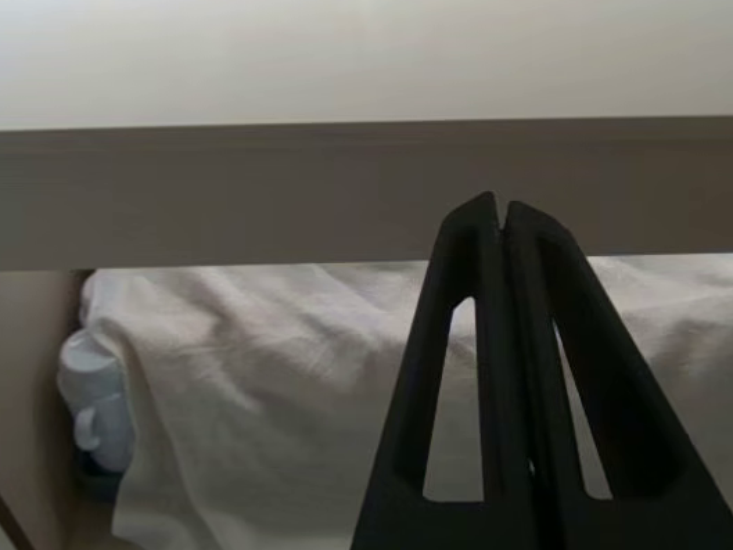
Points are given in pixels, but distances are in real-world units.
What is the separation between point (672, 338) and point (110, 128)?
498mm

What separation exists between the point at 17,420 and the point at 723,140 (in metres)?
0.583

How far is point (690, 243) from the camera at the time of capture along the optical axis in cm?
50.2

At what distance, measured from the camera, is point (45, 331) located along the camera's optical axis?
803 millimetres

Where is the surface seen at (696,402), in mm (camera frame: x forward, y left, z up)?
(750, -279, -108)

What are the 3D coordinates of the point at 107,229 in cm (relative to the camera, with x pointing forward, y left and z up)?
(50.3, 14.1, 2.5)

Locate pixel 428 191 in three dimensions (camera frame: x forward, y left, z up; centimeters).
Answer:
(48.0, -3.3, 4.4)

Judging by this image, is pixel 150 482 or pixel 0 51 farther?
pixel 150 482

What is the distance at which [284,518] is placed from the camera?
2.737 feet

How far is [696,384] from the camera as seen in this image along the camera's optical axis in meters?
0.750

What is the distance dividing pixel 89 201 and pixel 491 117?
0.216 m

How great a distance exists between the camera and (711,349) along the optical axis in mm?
742

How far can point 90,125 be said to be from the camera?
1.504 ft

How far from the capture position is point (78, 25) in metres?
0.533

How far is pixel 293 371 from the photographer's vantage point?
787 millimetres

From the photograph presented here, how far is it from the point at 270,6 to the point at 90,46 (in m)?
0.105

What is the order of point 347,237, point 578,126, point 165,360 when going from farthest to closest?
point 165,360 → point 347,237 → point 578,126

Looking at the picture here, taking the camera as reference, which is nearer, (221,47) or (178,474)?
(221,47)

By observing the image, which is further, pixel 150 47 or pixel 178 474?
pixel 178 474

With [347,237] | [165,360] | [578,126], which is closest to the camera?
[578,126]

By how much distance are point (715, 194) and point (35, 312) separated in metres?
0.568

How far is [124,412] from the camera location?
80.1 centimetres

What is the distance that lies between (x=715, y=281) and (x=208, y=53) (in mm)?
478
